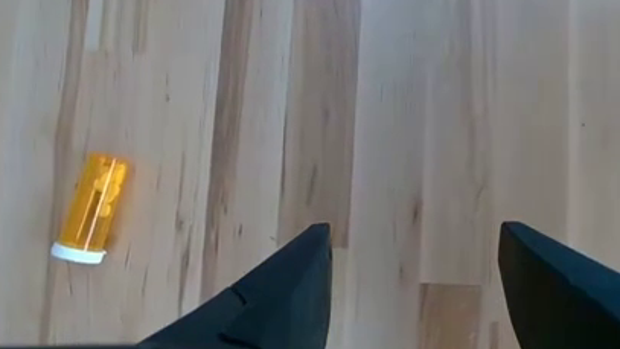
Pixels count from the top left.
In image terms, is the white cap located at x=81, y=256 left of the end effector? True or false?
true
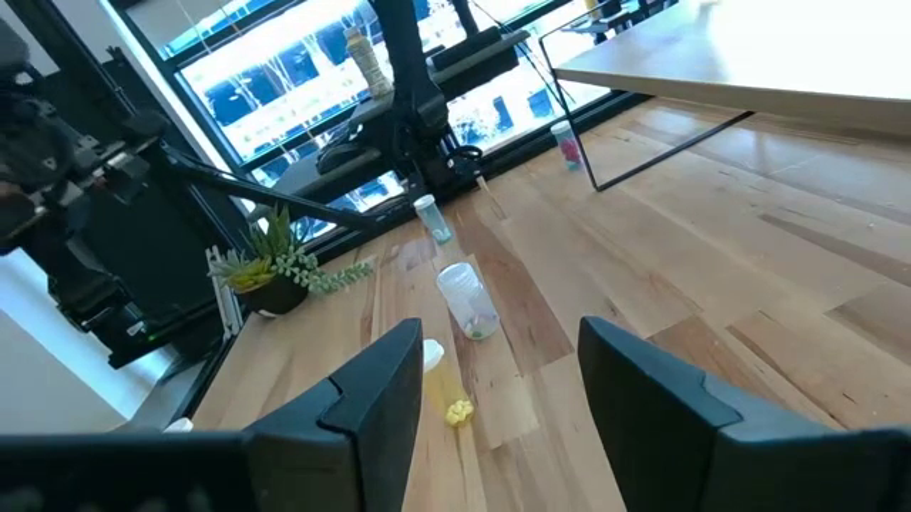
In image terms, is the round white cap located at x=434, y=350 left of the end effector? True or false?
true
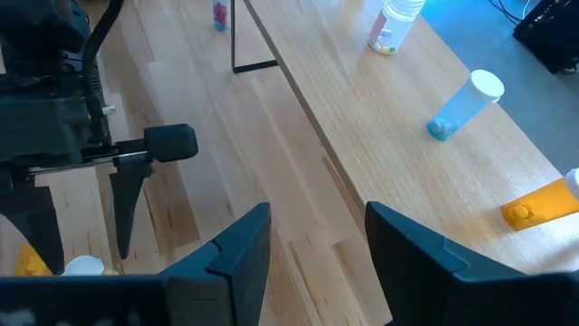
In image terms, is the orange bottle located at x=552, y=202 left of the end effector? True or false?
false
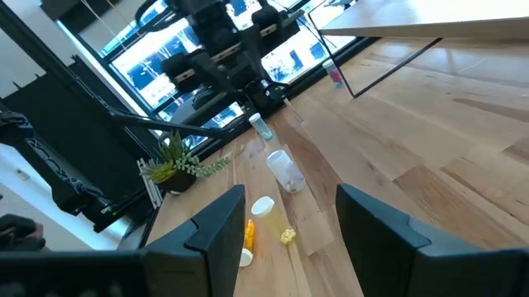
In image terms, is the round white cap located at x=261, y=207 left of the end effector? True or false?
true
